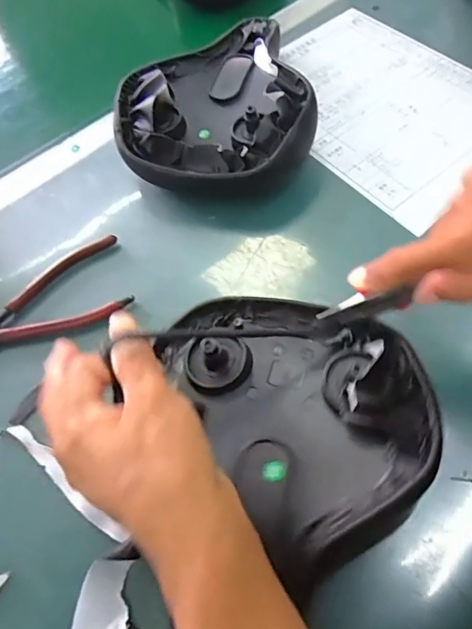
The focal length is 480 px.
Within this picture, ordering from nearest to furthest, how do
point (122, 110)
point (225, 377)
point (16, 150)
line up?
point (225, 377)
point (122, 110)
point (16, 150)

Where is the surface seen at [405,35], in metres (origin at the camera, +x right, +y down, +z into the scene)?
(0.200, -0.330, 0.516)

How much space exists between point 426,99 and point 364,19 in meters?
0.17

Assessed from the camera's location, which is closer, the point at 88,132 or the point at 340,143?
the point at 340,143

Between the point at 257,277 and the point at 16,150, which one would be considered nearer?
the point at 257,277

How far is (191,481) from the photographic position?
20.9 cm

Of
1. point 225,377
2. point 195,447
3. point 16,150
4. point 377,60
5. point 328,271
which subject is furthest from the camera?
point 16,150

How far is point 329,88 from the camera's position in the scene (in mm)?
497

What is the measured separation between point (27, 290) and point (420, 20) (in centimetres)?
54.0

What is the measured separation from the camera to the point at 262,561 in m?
0.22

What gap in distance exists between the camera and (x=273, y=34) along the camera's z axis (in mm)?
504

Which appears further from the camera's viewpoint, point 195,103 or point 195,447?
point 195,103

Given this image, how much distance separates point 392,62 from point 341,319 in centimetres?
36.3

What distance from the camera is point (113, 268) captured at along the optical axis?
43.4 cm

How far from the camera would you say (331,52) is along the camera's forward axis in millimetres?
522

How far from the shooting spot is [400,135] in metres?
0.45

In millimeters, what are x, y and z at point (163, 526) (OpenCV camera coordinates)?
(-27, 82, 204)

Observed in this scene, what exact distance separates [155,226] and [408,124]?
27.2 centimetres

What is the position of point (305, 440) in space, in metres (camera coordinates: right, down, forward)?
(0.042, 0.072, 0.288)

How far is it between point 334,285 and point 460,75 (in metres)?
0.30

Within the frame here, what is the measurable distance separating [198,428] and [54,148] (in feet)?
1.35

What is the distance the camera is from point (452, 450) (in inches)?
15.88

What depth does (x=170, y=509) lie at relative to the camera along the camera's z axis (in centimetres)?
20.4
